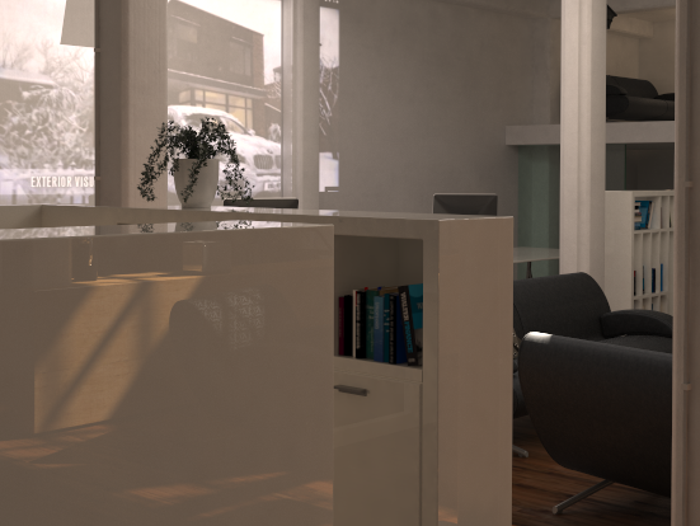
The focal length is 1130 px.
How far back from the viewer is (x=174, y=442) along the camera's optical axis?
378 centimetres

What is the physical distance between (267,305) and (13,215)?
3149 millimetres

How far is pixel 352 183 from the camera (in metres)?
17.4

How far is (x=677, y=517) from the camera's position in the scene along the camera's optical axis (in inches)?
210

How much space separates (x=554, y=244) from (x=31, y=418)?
57.0 feet

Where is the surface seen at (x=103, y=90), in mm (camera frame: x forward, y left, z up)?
(8374, 1819, 1275)

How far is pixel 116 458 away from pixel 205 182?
2765 mm

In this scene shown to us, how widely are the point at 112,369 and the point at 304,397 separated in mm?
857

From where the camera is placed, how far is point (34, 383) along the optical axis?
11.1 feet

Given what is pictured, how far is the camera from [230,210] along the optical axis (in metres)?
5.86

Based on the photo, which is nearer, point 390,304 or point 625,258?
point 390,304

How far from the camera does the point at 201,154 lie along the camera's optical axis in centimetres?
606

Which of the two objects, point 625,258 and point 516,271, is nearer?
point 625,258

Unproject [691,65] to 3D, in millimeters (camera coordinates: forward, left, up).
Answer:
(5141, -1595, 920)

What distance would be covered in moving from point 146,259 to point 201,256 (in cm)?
22

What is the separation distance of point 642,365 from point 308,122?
1059 centimetres

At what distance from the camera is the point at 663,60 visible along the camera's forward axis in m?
23.2

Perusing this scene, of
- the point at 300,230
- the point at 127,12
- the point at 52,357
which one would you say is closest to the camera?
the point at 52,357

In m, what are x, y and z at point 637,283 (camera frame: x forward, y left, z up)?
(13.71, -3.52, -0.26)

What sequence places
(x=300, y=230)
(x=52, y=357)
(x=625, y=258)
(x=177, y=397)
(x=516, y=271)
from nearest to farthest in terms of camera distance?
(x=52, y=357) → (x=177, y=397) → (x=300, y=230) → (x=625, y=258) → (x=516, y=271)

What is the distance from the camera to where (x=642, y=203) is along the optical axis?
45.7 ft

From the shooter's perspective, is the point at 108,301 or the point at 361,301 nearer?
the point at 108,301

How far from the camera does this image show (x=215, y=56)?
15309mm
